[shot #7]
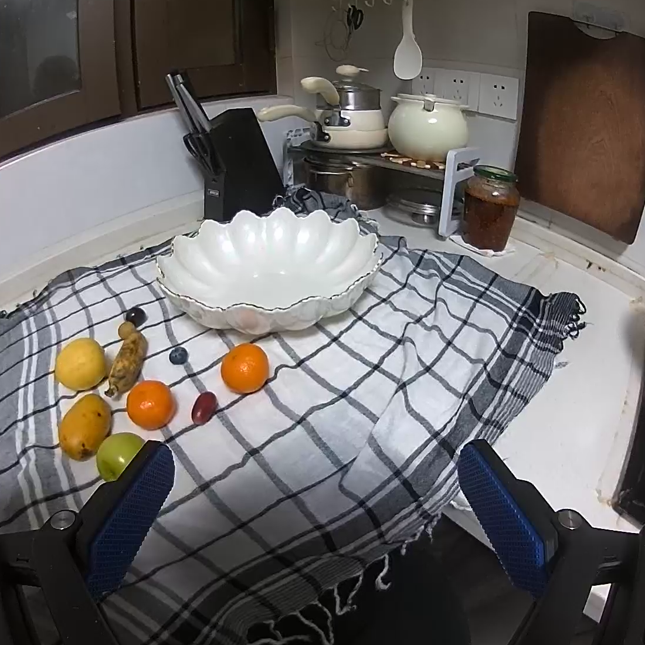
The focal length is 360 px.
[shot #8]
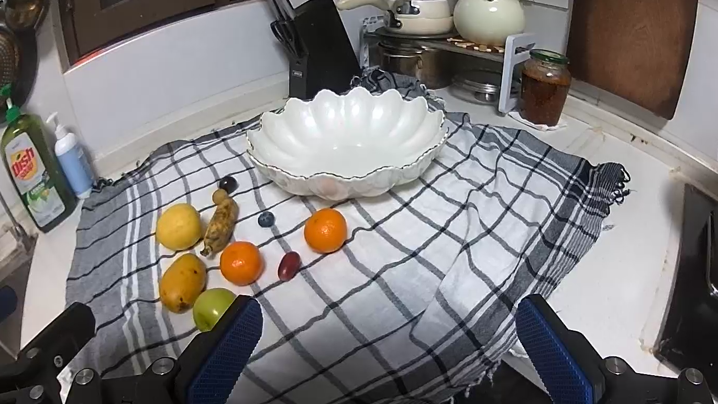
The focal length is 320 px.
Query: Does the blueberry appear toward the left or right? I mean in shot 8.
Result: left
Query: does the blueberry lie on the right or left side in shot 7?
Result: left
